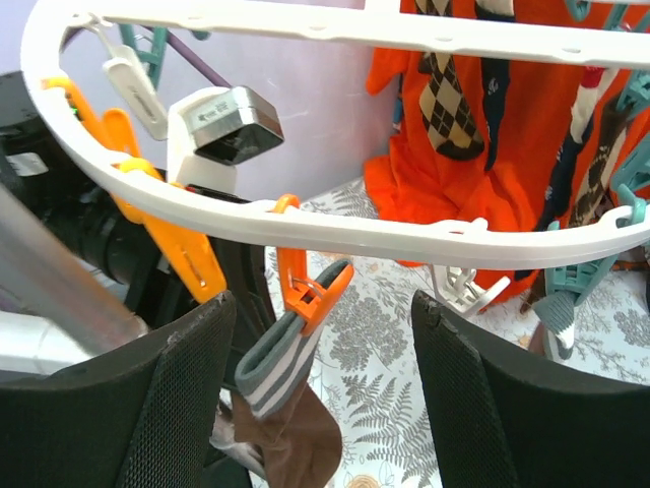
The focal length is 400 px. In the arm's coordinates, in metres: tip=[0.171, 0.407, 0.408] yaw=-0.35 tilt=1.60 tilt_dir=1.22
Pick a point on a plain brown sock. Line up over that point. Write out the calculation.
Plain brown sock: pixel (299, 439)
Going straight down, the gripper lands at: (321, 299)
Offset right in the image: about -0.054 m
Offset up in the image: about 0.006 m, ignoring height (the point only appears below the landing spot because of the viewpoint)
Image right, in the arm's axes = (cos(yaw), sin(yaw)) = (cos(-0.35), sin(-0.35)) = (0.939, -0.343)
Image up, in the arm's axes = (-sin(yaw), cos(yaw)) = (0.343, 0.939)
Move = offset right * image right + offset up * image up = -0.054 * (0.939, -0.343) + 0.006 * (0.343, 0.939) = (-0.049, 0.024) m
New position = tip + move = (0.171, 0.407) + (-0.049, 0.024) = (0.122, 0.431) m
Length of the move = sqrt((-0.049)^2 + 0.024^2) = 0.055 m
Lined up before the move (within 0.02 m)? 0.055 >= 0.02, so no
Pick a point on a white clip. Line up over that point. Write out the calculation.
White clip: pixel (125, 71)
Going straight down, the gripper lands at: (321, 299)
Offset right in the image: about -0.100 m
Offset up in the image: about 0.125 m
Image right, in the arm's axes = (cos(yaw), sin(yaw)) = (cos(-0.35), sin(-0.35)) = (0.939, -0.343)
Image up, in the arm's axes = (-sin(yaw), cos(yaw)) = (0.343, 0.939)
Move = offset right * image right + offset up * image up = -0.100 * (0.939, -0.343) + 0.125 * (0.343, 0.939) = (-0.051, 0.152) m
New position = tip + move = (0.171, 0.407) + (-0.051, 0.152) = (0.120, 0.559) m
Length of the move = sqrt((-0.051)^2 + 0.152^2) = 0.160 m
Lined up before the move (within 0.02 m)? 0.160 >= 0.02, so no
